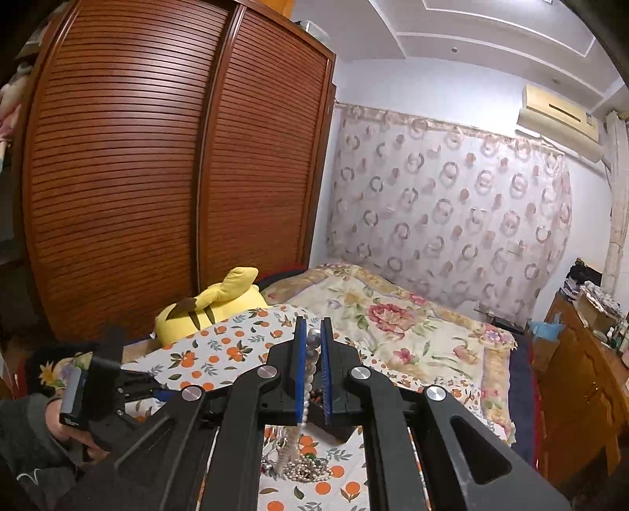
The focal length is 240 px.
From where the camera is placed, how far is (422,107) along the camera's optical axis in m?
1.67

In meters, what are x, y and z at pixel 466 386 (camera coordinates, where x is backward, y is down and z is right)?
(-0.632, 0.416, 0.528)

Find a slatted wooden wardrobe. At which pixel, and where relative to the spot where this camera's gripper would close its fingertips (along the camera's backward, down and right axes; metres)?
(157, 177), offset (-0.558, -0.349, -0.552)

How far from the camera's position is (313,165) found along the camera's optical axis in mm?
1335

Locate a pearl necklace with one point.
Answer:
(310,369)

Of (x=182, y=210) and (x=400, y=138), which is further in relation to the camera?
(x=400, y=138)

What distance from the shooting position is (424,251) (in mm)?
1983

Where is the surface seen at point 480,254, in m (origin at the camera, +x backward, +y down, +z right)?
(-1.690, -0.091, 1.416)

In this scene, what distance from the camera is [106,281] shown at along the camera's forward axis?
625mm

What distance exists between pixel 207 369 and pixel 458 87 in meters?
2.53

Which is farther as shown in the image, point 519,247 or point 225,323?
point 519,247

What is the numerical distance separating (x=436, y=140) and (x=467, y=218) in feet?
2.36

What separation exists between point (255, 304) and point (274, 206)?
589 millimetres

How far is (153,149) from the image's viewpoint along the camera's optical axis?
0.63 m

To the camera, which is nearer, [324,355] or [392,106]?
[324,355]

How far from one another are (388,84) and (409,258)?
5.598 feet

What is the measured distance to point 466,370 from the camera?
83.1 centimetres

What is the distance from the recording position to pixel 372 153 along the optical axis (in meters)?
2.04

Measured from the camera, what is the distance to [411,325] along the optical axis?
1147 mm
